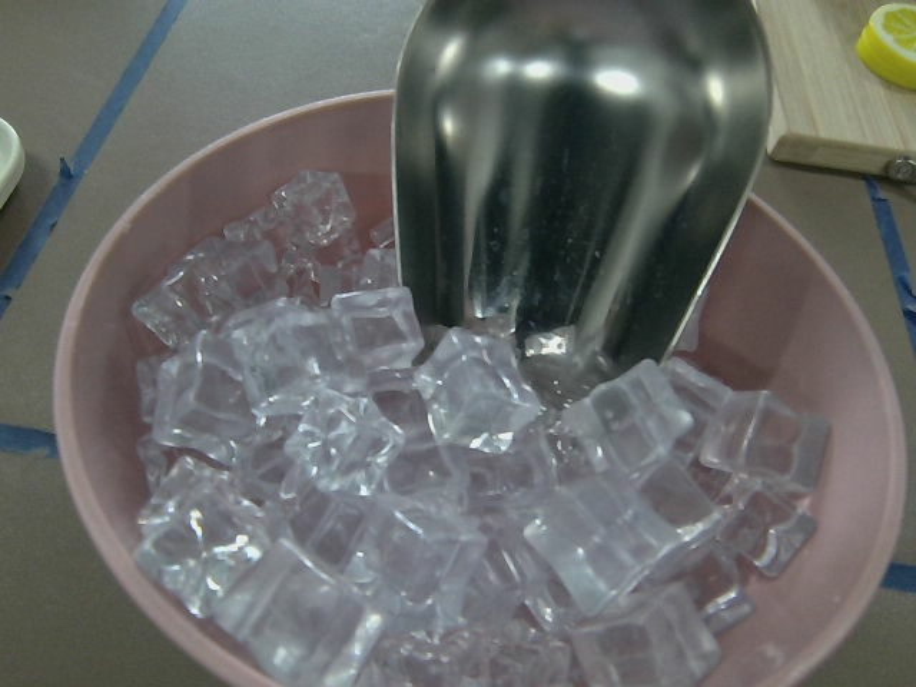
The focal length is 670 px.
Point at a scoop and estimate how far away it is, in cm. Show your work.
Pixel: (580, 136)
Edge pixels: (394, 186), (749, 186)
Apparent size = 749 - 394 = 355 px
True size ≈ 9.9 cm
Distance from the camera = focal length · true size / apparent size = 670 · 9.9 / 355 = 18.7 cm
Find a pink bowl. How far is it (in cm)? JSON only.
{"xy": [787, 332], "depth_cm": 20.7}
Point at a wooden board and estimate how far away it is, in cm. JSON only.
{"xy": [840, 118], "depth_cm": 35.6}
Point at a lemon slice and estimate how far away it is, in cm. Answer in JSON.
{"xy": [885, 46], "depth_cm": 37.1}
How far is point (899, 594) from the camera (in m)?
0.24
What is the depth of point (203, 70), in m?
0.35
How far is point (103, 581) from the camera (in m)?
0.22
